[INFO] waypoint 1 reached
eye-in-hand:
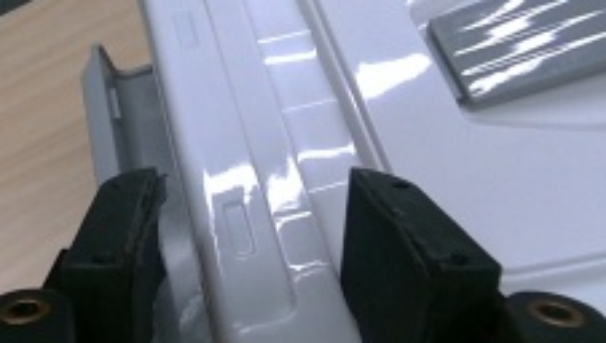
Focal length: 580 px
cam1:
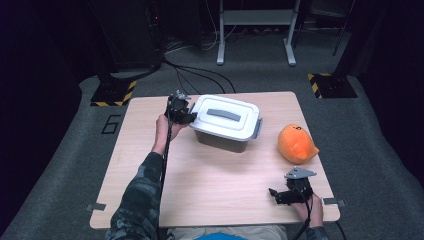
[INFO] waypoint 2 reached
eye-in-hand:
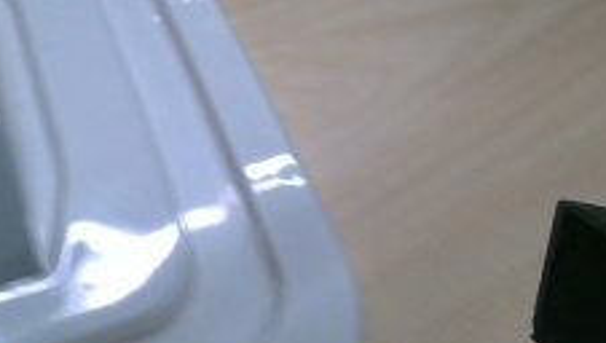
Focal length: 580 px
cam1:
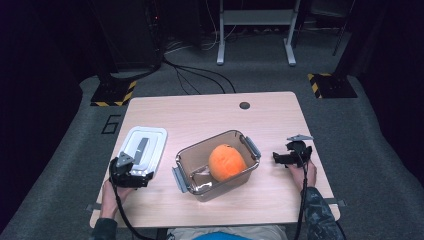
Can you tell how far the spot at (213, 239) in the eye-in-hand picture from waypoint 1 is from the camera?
about 12.1cm

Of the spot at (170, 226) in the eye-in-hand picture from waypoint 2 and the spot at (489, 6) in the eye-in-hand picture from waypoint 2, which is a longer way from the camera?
the spot at (489, 6) in the eye-in-hand picture from waypoint 2

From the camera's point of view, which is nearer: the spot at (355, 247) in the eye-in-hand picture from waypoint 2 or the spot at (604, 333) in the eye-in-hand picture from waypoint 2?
the spot at (604, 333) in the eye-in-hand picture from waypoint 2

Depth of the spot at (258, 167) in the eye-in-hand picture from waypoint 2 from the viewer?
about 17.1cm

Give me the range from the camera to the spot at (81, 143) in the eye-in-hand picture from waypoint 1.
about 27.6cm

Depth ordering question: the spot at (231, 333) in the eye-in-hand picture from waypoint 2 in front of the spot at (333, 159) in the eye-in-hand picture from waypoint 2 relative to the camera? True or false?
true

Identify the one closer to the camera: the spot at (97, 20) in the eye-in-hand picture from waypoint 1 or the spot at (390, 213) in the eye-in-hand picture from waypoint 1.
the spot at (390, 213) in the eye-in-hand picture from waypoint 1

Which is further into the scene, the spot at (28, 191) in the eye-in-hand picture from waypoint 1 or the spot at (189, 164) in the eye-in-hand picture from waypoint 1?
the spot at (28, 191) in the eye-in-hand picture from waypoint 1

